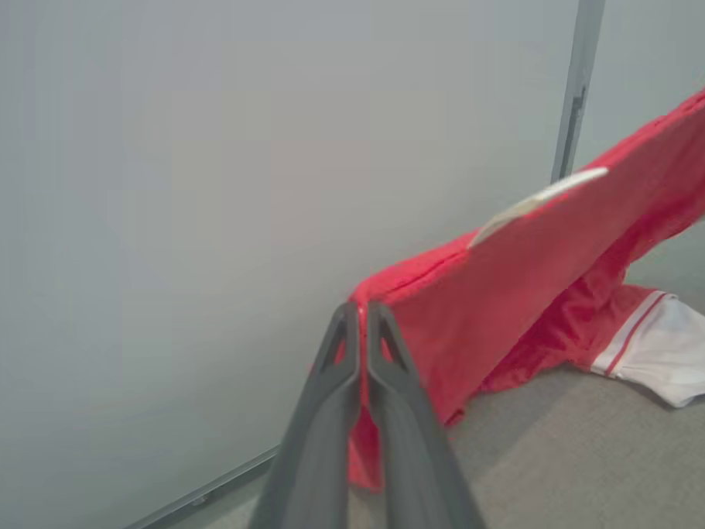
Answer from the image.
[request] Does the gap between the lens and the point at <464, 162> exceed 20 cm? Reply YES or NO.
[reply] YES
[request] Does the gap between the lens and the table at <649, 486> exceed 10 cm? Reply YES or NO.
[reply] YES
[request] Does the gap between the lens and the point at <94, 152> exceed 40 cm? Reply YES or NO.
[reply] NO
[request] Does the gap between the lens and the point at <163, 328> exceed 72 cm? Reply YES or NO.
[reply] NO
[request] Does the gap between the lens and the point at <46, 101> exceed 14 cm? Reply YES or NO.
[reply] YES
